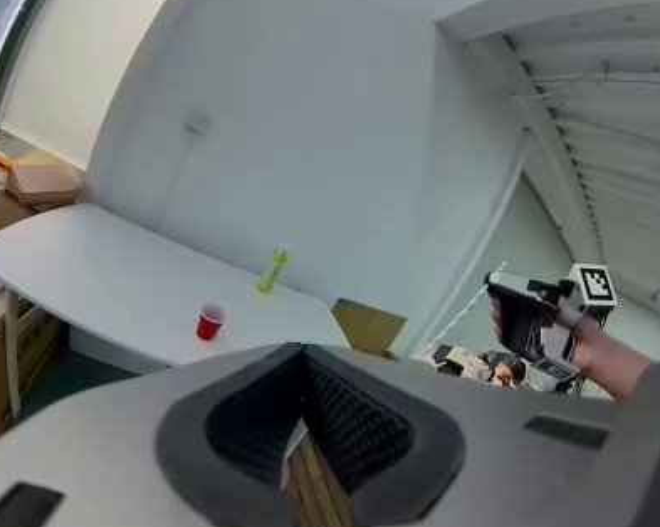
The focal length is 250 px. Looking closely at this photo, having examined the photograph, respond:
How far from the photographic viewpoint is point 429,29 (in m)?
1.024

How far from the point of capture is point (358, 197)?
127.8 centimetres

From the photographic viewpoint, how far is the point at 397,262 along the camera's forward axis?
156.9cm

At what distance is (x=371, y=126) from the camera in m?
1.147

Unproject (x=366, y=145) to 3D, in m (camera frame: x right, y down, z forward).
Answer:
(0.195, -0.587, 1.178)

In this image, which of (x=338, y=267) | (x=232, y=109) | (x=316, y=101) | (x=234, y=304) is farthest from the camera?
(x=338, y=267)

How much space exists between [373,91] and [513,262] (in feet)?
8.324

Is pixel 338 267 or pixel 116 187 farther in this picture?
pixel 338 267

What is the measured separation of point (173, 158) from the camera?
0.879 meters

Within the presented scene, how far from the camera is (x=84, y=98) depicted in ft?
2.468

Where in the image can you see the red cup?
(209, 324)

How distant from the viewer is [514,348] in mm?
353

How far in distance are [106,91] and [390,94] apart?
1457 millimetres

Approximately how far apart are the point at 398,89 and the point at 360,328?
1420 mm

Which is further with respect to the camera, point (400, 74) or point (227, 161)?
point (400, 74)

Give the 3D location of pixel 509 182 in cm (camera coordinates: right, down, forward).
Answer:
(143.9, -59.6, 174.7)

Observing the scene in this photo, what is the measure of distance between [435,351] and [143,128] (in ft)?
10.493

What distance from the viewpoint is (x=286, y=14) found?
77.4 centimetres
